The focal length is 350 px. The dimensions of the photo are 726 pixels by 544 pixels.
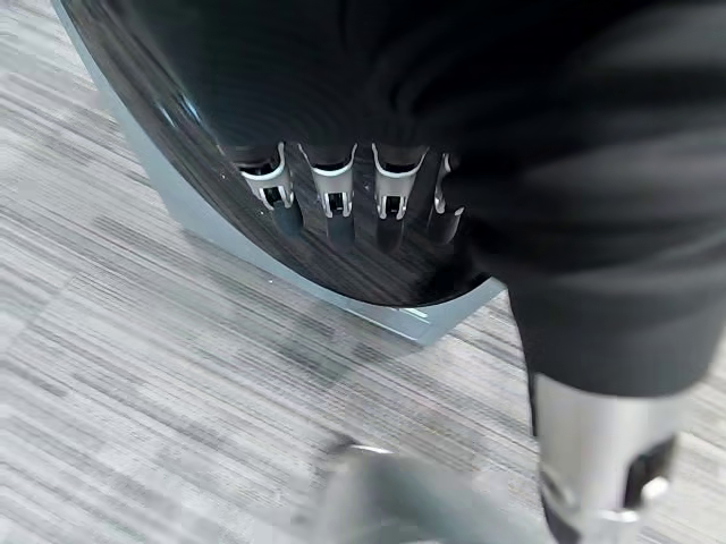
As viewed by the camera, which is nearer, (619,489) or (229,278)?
(619,489)

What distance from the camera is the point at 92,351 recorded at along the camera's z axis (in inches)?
24.09

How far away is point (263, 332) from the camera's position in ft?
2.087

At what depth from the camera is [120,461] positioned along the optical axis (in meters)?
0.570

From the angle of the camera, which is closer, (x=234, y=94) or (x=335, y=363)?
(x=234, y=94)

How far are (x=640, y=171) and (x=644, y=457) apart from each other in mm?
50

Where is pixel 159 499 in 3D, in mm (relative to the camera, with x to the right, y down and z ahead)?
(-332, 329, 557)

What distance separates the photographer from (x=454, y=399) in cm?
61.9

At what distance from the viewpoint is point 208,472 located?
1.873 ft

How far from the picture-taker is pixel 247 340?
631mm

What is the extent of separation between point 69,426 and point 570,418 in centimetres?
76.8

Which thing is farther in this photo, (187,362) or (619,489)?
(187,362)

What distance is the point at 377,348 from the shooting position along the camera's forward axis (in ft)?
2.093

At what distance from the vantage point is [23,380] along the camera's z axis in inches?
23.37

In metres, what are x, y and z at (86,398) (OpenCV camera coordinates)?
(-0.476, 0.180, 0.592)

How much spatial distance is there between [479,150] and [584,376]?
41 mm

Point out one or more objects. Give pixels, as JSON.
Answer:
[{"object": "dark door glass", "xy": [226, 103]}]

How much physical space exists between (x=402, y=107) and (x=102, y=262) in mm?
784
